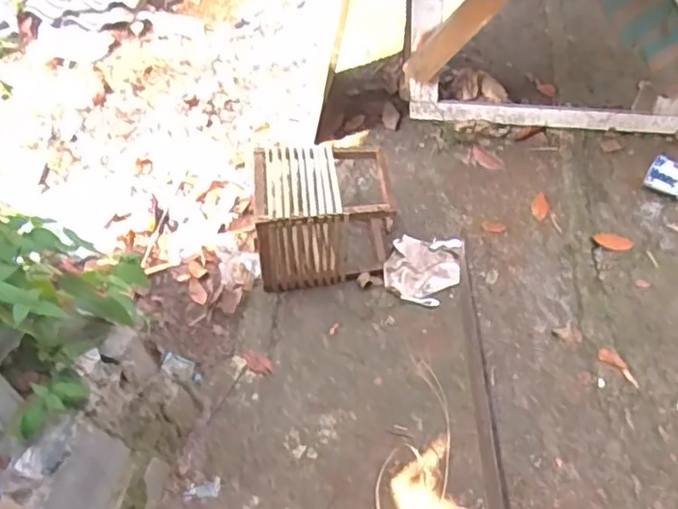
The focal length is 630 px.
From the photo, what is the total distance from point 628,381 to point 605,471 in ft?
0.81

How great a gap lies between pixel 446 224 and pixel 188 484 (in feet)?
3.48

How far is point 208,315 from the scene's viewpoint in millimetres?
1785

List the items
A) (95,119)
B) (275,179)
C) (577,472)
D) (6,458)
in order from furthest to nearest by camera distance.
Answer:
(95,119), (275,179), (577,472), (6,458)

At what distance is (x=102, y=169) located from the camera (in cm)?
212.1

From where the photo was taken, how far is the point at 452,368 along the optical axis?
1615 millimetres

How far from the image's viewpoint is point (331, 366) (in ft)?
5.48

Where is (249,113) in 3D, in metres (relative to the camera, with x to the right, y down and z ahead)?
(-0.338, -0.536, 2.405)

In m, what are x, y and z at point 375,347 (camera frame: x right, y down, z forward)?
(0.097, 0.250, 1.680)

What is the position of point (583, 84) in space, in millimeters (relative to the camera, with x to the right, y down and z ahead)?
(952, -660, 2402)

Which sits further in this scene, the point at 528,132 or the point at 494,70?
the point at 494,70

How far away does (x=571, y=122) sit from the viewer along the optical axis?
2.17 meters

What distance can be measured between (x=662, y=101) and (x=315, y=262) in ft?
4.29

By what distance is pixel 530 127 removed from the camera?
2191 millimetres

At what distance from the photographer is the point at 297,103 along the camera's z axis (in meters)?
2.44

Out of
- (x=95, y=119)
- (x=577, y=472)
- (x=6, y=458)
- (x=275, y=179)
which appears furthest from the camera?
(x=95, y=119)

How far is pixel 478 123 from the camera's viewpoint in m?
2.23

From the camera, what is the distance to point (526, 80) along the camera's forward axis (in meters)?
2.47

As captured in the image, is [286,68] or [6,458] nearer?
[6,458]

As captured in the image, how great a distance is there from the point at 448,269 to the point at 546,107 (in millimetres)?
762

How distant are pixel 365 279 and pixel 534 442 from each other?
0.64 m

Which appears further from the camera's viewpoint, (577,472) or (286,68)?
(286,68)

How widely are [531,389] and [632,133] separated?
1.09m
